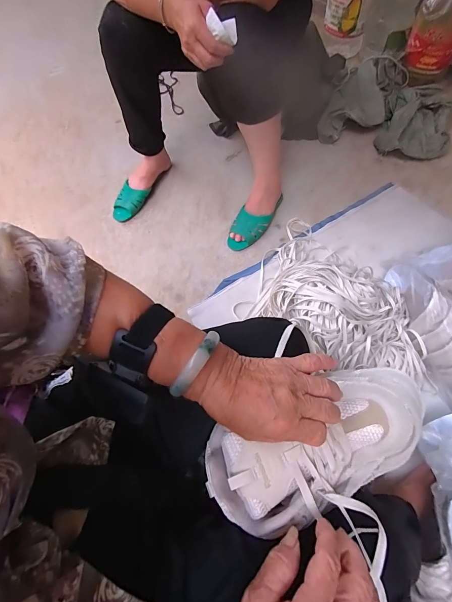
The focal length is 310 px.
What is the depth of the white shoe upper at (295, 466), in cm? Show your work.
Edges: (208, 493), (421, 394)
Physical span ≈ 24.6 cm
Span in pixels = √((421 − 208)² + (493 − 394)²) = 235 px
Depth = focal length × physical span / span in pixels = 310 × 24.6 / 235 = 32.5 cm
